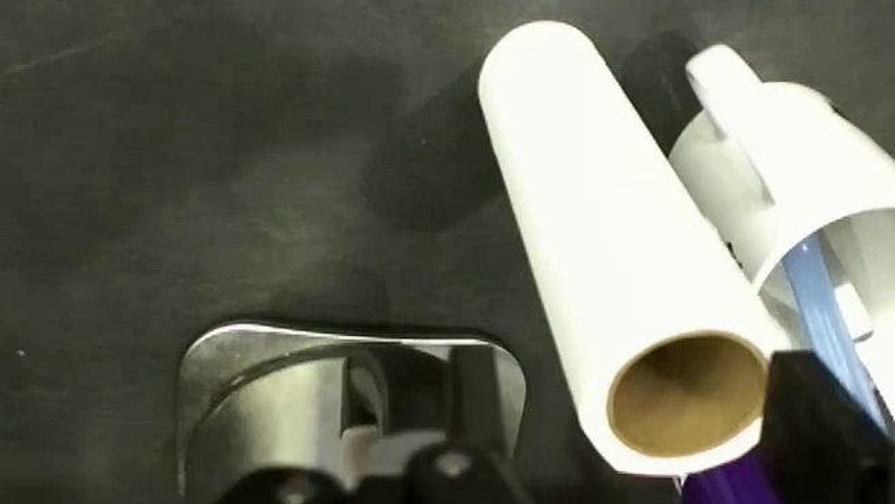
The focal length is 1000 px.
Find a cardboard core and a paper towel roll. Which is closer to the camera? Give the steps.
Cardboard core: pixel (692, 388), depth: about 26.5 cm
Paper towel roll: pixel (667, 333), depth: about 23.0 cm
Comparison: 23.0 < 26.5
Answer: paper towel roll
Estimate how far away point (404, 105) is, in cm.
41.1
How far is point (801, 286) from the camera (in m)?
0.382
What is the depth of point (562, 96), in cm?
33.3
